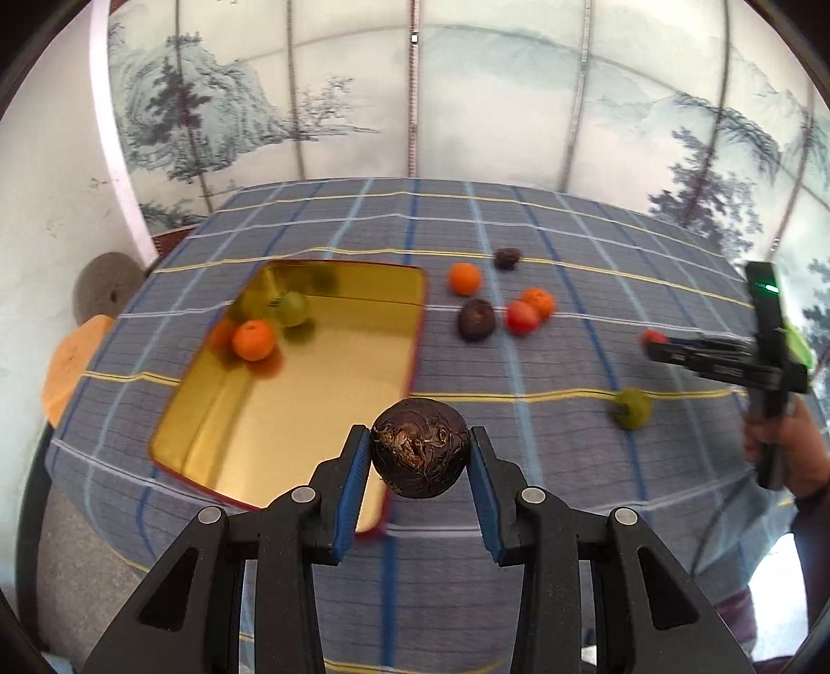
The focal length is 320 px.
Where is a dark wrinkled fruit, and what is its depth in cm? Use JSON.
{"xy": [420, 447], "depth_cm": 9.9}
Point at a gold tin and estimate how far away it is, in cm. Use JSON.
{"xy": [332, 280], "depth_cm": 31.9}
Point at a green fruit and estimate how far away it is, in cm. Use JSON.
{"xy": [630, 409], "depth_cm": 21.9}
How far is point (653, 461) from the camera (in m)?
0.210
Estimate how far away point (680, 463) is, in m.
0.205
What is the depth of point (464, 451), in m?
0.106
